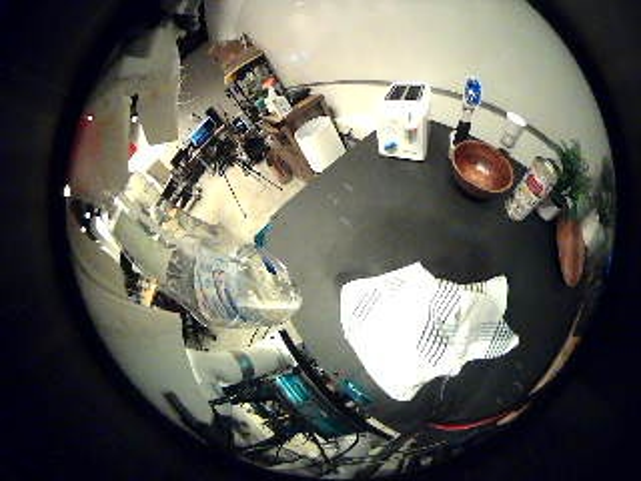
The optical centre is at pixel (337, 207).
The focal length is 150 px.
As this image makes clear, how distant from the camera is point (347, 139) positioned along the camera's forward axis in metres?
1.275

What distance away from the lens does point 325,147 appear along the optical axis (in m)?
0.987

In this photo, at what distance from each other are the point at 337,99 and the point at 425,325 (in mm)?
1296

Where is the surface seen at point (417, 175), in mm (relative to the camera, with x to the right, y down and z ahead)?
(235, -85, 428)

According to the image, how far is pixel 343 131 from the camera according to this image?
1.243m

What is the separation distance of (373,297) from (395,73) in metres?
0.856

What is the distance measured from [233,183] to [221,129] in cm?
198.4

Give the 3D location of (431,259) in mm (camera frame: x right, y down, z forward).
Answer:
(206, 129, 297)

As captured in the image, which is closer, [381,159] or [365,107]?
[381,159]

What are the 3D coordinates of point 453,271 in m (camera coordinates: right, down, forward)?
(0.250, 0.152, 0.264)

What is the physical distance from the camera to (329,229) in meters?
0.423

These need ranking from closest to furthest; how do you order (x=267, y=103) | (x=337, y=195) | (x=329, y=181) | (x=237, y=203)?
(x=337, y=195)
(x=329, y=181)
(x=267, y=103)
(x=237, y=203)

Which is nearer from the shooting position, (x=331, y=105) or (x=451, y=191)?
(x=451, y=191)

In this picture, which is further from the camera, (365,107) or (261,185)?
(261,185)

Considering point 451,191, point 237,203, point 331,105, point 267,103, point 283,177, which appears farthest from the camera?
point 237,203

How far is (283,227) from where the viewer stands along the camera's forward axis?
1.572 ft

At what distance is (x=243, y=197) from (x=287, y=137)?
5.307 ft

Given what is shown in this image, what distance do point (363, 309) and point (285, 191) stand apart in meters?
1.808

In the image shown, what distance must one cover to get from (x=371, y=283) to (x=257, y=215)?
1876mm

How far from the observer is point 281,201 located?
176.3 cm

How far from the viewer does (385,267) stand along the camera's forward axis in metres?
0.321

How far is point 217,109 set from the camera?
10.169 feet

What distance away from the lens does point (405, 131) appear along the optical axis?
0.387 meters
